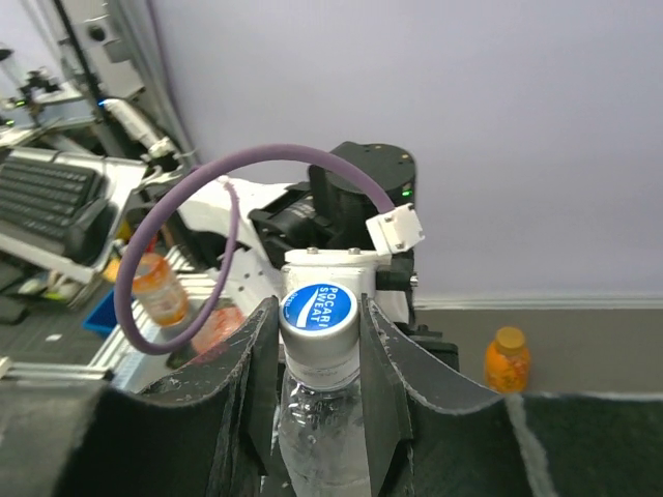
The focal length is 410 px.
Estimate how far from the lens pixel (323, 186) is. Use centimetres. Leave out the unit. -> 26.6
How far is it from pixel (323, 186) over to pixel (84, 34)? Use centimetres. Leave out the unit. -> 56.7
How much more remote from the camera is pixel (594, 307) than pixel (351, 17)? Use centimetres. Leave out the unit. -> 17.0
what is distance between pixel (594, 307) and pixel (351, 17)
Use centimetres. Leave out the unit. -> 65.2
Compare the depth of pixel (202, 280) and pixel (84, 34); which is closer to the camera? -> pixel (84, 34)
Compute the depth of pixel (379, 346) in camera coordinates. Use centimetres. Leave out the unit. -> 9.9
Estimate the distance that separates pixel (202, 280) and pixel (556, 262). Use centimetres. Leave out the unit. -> 80.3
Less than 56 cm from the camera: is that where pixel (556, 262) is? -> No
